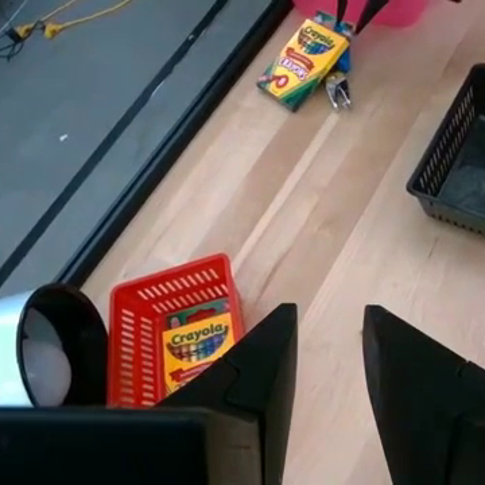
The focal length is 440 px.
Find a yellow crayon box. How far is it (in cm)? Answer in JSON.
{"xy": [293, 76], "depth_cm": 51.7}
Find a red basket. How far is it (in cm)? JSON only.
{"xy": [194, 283], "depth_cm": 39.3}
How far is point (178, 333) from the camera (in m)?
0.41
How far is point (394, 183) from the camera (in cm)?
43.5
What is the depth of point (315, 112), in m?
0.51
